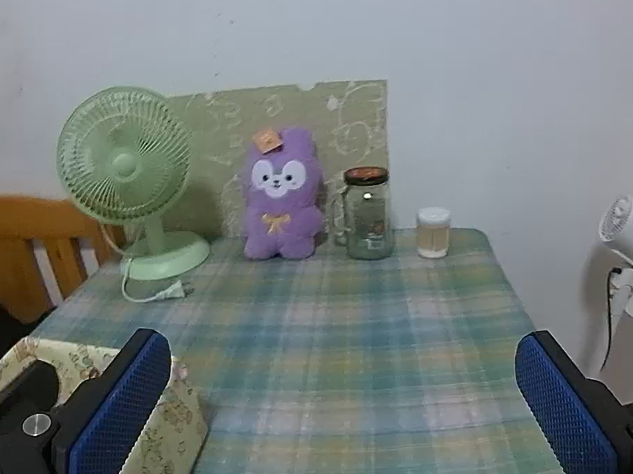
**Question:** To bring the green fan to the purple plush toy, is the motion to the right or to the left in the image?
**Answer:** right

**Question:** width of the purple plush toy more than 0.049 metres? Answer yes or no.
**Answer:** Yes.

